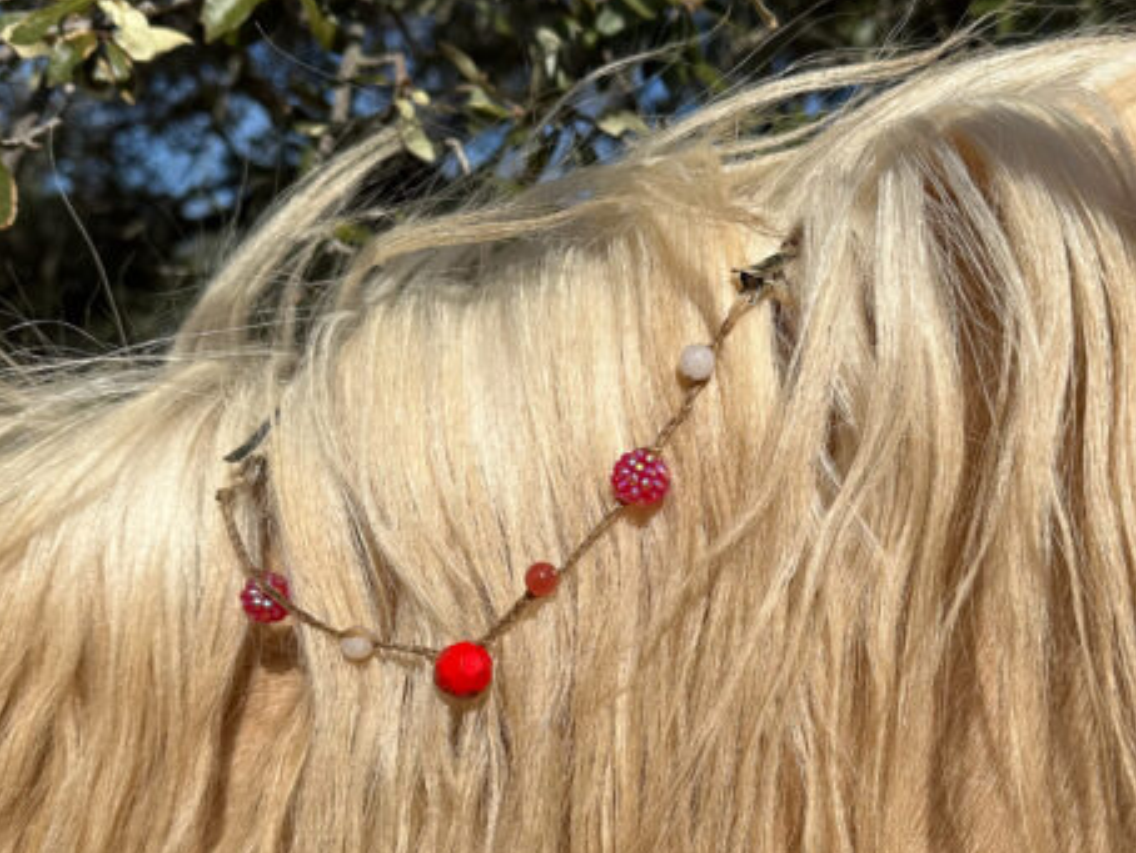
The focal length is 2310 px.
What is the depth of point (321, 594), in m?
0.92
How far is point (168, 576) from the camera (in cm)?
93.7
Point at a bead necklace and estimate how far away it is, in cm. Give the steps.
Pixel: (539, 579)
Edge pixels: (253, 619), (794, 253)
Size in pixels = √((794 − 253)² + (619 − 253)²) = 653 px
Actual size ≈ 25.4 cm
Depth = focal length × actual size / size in pixels = 2310 × 25.4 / 653 = 89.9 cm
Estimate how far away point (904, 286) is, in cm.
89.8
